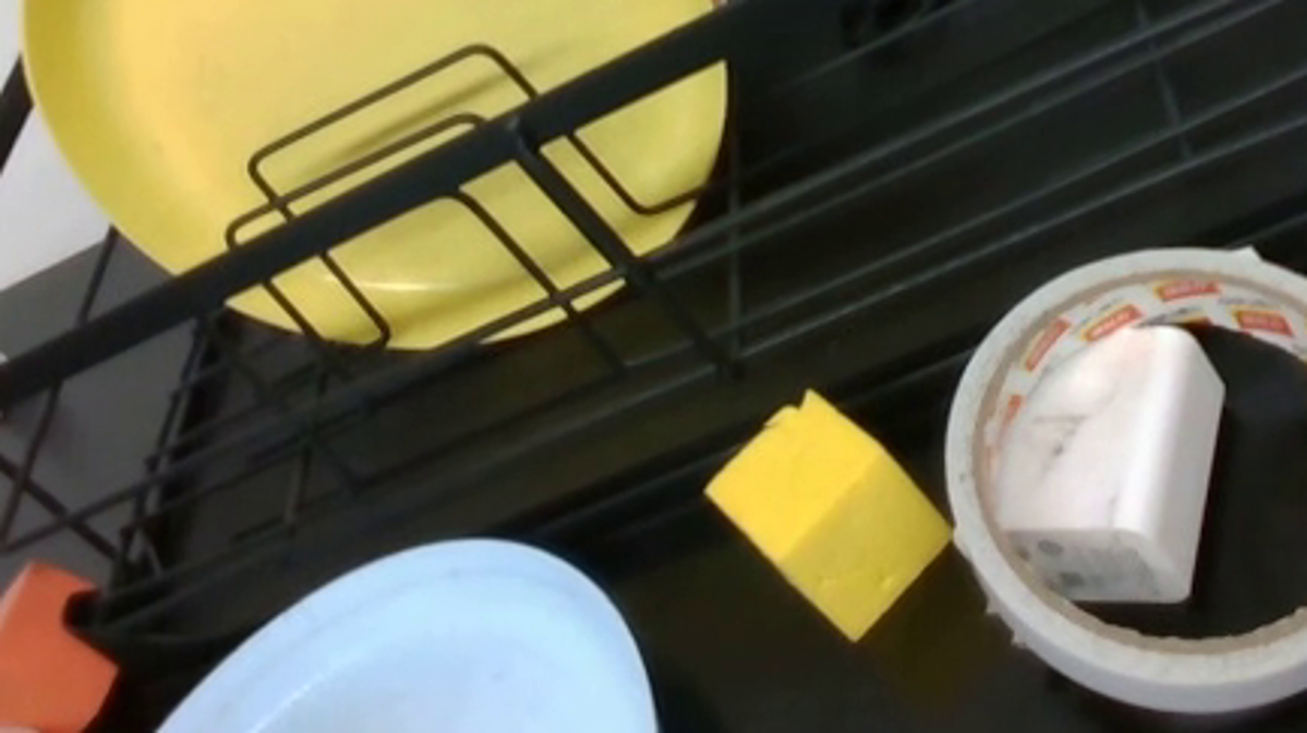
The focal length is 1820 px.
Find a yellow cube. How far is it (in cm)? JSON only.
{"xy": [810, 493], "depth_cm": 41.7}
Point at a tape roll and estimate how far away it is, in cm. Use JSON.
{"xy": [1166, 285], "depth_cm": 40.3}
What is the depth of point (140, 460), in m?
0.629
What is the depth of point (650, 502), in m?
0.490
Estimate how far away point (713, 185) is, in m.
0.540
